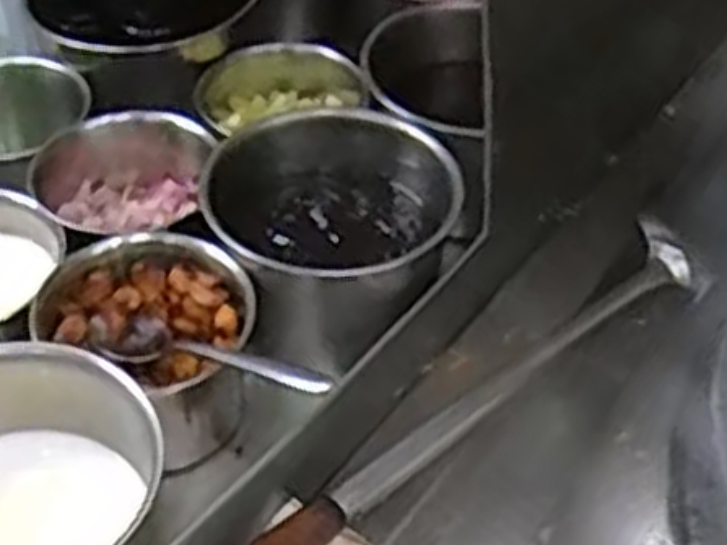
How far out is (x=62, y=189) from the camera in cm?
79.9

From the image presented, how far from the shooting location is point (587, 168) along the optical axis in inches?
35.05

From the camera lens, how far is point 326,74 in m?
0.887

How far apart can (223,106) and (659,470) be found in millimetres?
412

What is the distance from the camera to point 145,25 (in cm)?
84.2

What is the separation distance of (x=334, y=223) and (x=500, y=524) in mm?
217

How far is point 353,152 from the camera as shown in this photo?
2.542 ft

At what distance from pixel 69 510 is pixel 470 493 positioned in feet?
0.789

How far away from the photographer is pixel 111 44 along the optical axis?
85.1 cm

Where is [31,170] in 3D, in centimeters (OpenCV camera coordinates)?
(-21.6, -6.7, 77.5)

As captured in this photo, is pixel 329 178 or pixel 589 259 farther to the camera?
pixel 589 259

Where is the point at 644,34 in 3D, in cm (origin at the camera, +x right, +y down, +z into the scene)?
(20.9, -17.6, 90.8)

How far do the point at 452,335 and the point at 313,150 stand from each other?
0.151 m

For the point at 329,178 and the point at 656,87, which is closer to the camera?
the point at 329,178

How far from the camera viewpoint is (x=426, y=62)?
0.871 metres

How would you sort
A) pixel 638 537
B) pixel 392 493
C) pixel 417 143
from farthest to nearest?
pixel 417 143, pixel 392 493, pixel 638 537

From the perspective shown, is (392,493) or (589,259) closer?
(392,493)

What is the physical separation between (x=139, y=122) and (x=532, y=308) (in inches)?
11.45

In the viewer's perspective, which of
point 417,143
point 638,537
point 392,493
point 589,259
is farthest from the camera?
point 589,259

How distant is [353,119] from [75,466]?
10.91 inches

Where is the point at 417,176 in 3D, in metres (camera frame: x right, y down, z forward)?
(0.034, -0.061, 0.770)

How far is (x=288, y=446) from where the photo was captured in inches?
25.25

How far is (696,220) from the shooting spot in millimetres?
894
